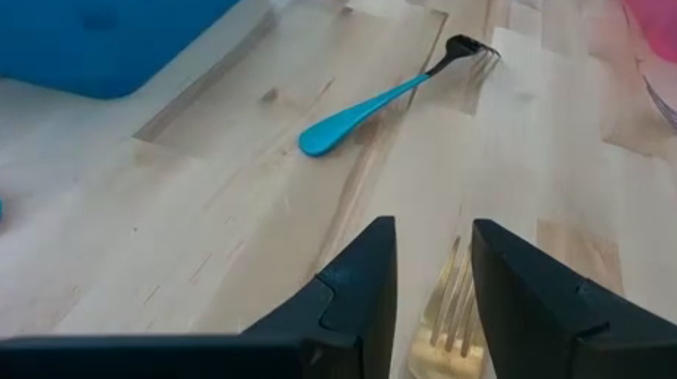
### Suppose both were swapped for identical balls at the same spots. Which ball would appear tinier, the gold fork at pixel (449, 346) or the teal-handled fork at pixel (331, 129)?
the teal-handled fork

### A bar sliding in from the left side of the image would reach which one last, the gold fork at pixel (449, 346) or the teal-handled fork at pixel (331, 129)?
the gold fork

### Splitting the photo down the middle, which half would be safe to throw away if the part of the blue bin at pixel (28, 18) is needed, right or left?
right

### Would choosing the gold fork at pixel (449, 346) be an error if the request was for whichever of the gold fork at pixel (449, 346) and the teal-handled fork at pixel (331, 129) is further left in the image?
yes

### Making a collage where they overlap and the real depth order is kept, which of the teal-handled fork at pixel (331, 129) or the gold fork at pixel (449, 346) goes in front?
the gold fork

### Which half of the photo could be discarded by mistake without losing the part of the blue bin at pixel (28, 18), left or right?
right

